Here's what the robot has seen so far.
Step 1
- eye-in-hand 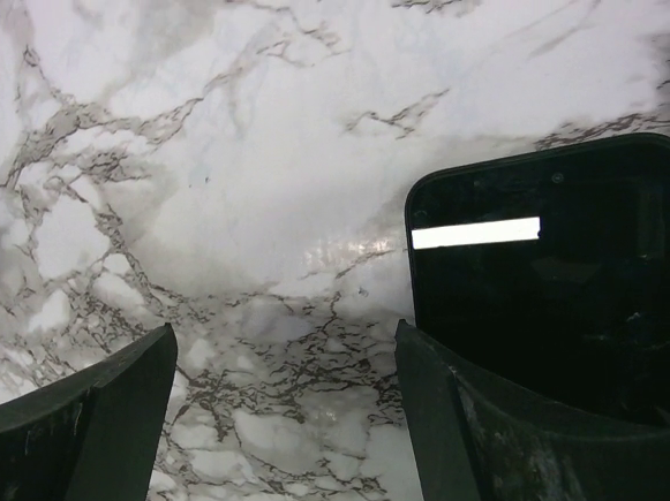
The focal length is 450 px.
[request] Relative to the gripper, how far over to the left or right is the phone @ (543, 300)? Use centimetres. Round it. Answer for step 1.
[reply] right by 7
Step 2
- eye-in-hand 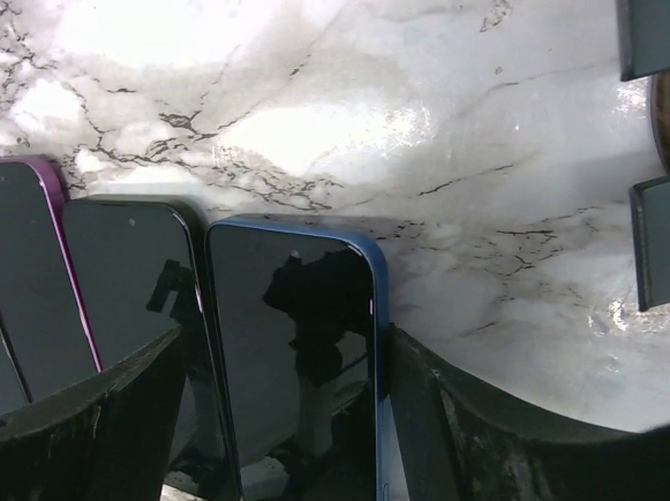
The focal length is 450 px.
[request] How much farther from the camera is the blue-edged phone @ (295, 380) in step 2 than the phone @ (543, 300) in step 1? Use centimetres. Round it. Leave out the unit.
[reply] 4
